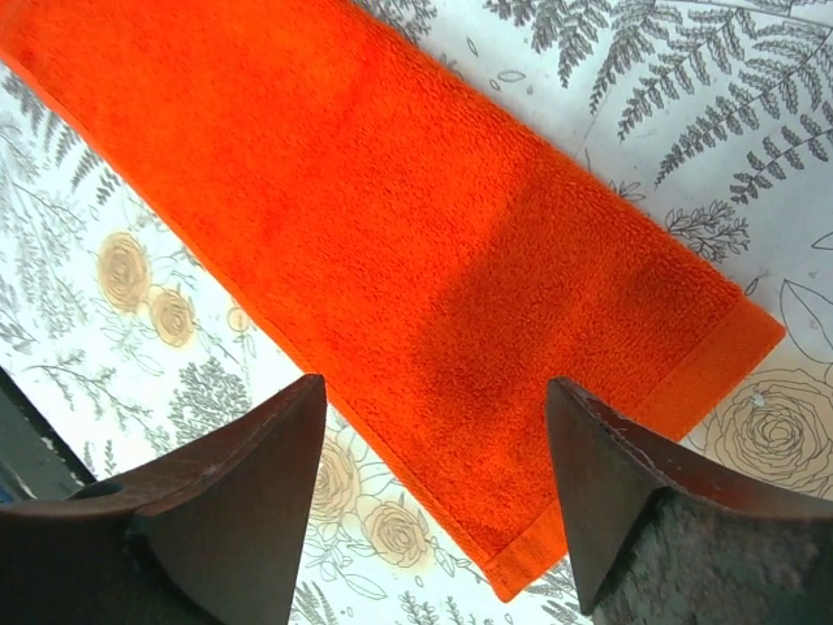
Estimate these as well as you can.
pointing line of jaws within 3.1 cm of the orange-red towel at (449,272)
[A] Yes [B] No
A
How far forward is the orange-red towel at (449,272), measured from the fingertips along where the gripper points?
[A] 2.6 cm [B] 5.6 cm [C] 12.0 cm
B
